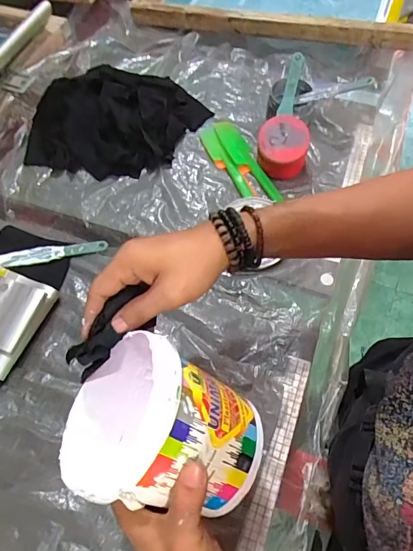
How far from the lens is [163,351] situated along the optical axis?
307 millimetres

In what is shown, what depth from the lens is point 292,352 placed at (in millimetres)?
606

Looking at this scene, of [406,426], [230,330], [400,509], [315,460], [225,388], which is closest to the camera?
[400,509]

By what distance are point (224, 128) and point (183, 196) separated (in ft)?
0.638

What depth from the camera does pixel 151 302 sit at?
34.1cm

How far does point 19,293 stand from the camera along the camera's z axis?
618mm

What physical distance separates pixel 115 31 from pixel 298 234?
852 millimetres

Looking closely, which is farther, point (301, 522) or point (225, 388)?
point (301, 522)

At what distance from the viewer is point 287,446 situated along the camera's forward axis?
1.801 ft

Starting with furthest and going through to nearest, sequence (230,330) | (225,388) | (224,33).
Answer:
(224,33) > (230,330) > (225,388)

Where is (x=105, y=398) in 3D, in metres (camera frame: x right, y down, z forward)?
(-0.093, 0.114, 0.373)

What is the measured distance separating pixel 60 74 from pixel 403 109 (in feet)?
2.392

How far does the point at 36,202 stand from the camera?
767mm

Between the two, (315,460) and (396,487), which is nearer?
(396,487)

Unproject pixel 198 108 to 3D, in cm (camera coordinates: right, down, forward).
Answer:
(-1.8, -36.1, 87.1)

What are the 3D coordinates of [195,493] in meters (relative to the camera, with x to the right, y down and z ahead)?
(-0.008, 0.153, 0.284)

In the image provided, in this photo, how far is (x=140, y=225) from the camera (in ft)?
2.365

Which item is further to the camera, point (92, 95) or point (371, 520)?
point (92, 95)

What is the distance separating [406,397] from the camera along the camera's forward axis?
31.2cm

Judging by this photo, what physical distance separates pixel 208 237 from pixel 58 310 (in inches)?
15.66

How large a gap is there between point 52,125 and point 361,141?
2.025 feet

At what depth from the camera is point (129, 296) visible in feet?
1.162

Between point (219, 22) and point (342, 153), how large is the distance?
1.505ft
